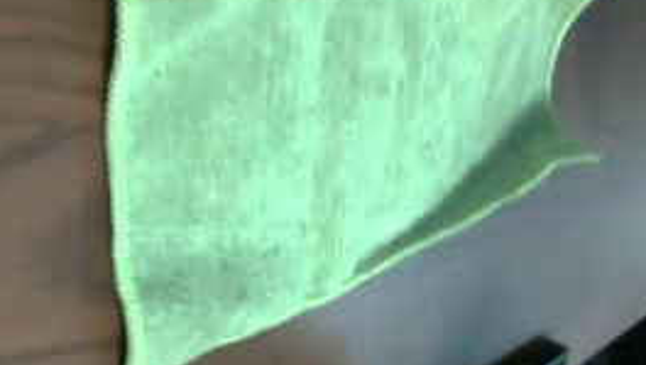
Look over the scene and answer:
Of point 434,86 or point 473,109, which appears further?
point 473,109

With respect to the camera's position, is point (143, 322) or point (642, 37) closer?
point (143, 322)

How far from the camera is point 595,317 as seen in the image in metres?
0.741

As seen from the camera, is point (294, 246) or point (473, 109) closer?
point (294, 246)

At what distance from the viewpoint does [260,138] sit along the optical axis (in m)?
0.293

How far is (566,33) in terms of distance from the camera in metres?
0.479

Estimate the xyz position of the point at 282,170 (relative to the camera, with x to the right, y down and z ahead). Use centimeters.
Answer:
(-1.6, -0.5, 30.9)

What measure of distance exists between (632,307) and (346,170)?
60.1 centimetres

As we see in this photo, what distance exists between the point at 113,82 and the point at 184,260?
7.7 centimetres

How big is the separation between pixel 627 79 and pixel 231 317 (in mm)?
411

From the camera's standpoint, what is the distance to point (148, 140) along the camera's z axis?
0.251 meters

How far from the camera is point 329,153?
12.93 inches

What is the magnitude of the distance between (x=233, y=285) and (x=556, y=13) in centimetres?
24.8

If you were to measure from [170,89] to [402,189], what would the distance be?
0.526 feet

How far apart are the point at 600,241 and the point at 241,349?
0.432 metres

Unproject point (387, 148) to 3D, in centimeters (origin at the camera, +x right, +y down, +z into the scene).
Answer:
(2.8, -1.6, 36.2)

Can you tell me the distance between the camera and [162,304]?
270 mm

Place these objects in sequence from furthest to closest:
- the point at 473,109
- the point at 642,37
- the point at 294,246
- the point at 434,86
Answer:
the point at 642,37
the point at 473,109
the point at 434,86
the point at 294,246

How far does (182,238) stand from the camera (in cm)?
27.8

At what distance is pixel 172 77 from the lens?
0.822 feet

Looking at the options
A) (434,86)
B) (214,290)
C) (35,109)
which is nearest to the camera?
(35,109)

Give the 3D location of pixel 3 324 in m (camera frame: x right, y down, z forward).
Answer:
(-0.095, 0.042, 0.231)

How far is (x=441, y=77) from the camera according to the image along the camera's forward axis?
379 millimetres
